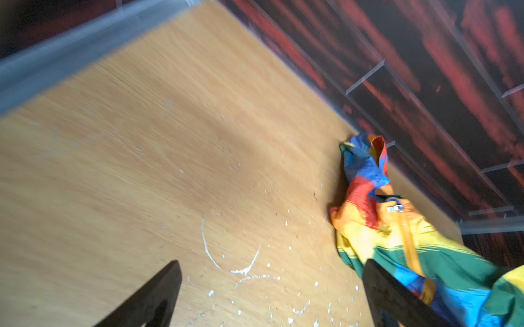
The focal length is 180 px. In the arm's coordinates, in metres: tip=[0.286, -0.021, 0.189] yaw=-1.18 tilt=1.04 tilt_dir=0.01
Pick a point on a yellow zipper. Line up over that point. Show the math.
Yellow zipper: at (410, 245)
Spot straight below the gripper: (188, 262)
Error right in the image ~ 0.334 m
Error up in the image ~ 0.019 m
Image right, in the arm's axes = (cos(yaw), sin(yaw)) = (cos(-1.18), sin(-1.18)) = (0.381, -0.925)
Image up, in the arm's axes = (-sin(yaw), cos(yaw)) = (0.925, 0.381)
Move = error right * image right + error up * image up = 0.334 * (0.381, -0.925) + 0.019 * (0.925, 0.381) = (0.145, -0.302) m
New position = tip + move = (0.286, -0.021) + (0.145, -0.302) = (0.431, -0.323) m
Distance to move = sqrt(0.145**2 + (-0.302)**2) = 0.335 m
Lined up already (within 0.02 m)? 0.335 >= 0.02, so no
